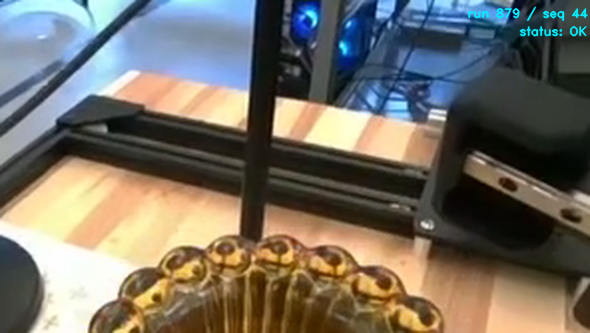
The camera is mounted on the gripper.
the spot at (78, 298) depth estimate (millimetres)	216
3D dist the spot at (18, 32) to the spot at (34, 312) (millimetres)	3577
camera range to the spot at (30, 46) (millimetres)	3237
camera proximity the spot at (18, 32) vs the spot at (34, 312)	spot at (34, 312)
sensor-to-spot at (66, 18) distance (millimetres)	3615
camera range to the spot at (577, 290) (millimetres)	481
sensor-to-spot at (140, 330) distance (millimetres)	81
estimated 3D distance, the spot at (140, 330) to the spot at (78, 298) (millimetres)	149
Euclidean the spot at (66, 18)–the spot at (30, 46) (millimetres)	440
